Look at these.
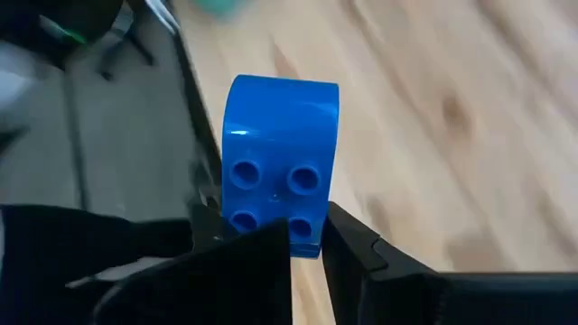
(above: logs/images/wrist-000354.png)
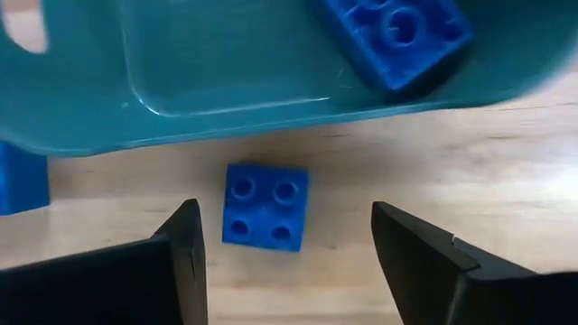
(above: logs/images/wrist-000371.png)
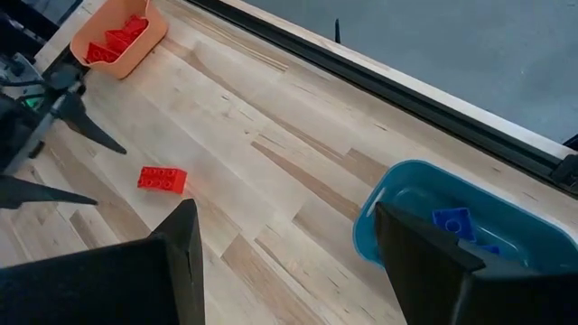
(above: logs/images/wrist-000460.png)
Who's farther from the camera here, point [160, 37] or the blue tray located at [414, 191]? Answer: point [160, 37]
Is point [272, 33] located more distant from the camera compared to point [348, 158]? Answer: Yes
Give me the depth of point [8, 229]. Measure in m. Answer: 0.490
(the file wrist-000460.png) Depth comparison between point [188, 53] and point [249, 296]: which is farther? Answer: point [188, 53]
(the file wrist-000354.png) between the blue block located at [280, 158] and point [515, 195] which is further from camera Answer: point [515, 195]
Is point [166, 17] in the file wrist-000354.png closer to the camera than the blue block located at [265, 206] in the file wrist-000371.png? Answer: No
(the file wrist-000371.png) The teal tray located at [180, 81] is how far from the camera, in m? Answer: 0.134
